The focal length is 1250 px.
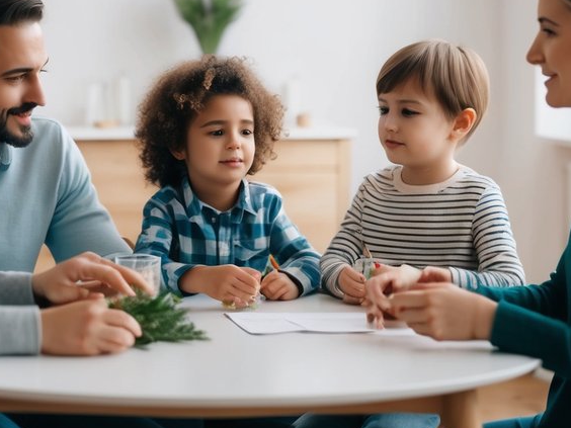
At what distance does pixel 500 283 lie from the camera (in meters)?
2.11

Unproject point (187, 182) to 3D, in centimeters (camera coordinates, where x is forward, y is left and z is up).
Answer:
(242, 19, 6)

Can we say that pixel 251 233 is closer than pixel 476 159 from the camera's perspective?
Yes

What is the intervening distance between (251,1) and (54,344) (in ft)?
11.0

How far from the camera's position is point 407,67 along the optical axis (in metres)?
2.28

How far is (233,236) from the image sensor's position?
7.88ft

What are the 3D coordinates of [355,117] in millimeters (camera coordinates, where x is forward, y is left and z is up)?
(4895, -274, 376)

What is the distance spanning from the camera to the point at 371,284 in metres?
1.84

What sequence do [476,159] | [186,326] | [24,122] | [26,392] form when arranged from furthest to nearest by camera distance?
[476,159]
[24,122]
[186,326]
[26,392]

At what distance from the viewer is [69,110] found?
15.4ft

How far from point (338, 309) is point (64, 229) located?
58 cm

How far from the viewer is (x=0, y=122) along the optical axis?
7.18ft

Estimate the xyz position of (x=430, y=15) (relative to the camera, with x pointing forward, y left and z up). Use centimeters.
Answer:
(490, -56, 77)

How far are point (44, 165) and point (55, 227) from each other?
0.39 ft

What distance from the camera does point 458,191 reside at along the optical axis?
229 cm

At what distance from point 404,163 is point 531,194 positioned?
2562 mm

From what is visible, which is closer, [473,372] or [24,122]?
[473,372]

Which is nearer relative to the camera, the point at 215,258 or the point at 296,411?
the point at 296,411

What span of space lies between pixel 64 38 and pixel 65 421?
2.84 meters

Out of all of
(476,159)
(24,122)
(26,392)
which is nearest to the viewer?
(26,392)

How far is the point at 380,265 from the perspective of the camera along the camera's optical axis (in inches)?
77.0

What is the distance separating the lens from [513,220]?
4898 mm

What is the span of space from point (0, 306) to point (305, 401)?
1.86ft
